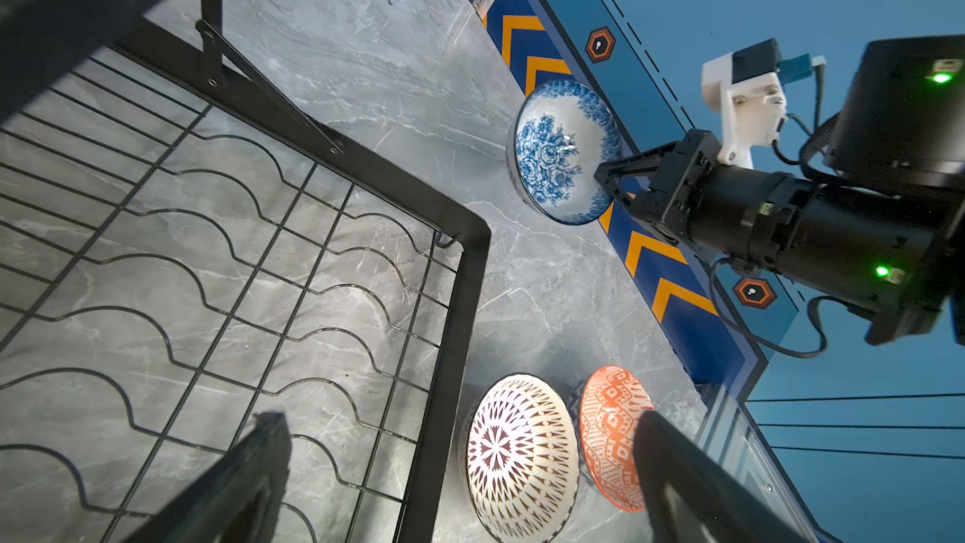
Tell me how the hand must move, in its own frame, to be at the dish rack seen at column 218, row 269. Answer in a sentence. Move the gripper 18.1cm left, 5.7cm down and 16.7cm forward.
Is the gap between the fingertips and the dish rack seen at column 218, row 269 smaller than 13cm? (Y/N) N
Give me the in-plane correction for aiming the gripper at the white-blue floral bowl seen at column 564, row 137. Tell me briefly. Roughly 10.2cm right and 0.7cm up.
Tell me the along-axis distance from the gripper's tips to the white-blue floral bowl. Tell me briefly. Close to 28.8cm.
